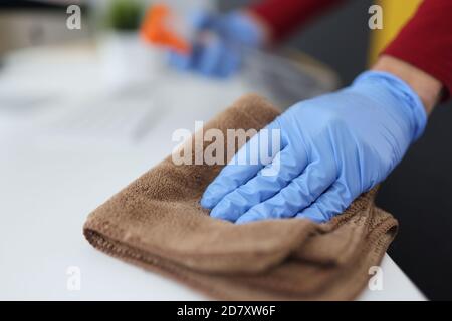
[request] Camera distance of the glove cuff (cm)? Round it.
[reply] 60 centimeters
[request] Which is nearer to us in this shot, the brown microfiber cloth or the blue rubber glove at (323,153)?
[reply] The brown microfiber cloth
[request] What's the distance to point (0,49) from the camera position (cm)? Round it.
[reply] 80 centimeters
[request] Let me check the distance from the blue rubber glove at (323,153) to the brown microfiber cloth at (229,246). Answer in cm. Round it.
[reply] 14 centimeters
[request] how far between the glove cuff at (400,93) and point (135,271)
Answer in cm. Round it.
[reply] 31 centimeters
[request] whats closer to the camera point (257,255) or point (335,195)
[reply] Point (257,255)
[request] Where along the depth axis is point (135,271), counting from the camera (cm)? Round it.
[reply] 46 centimeters
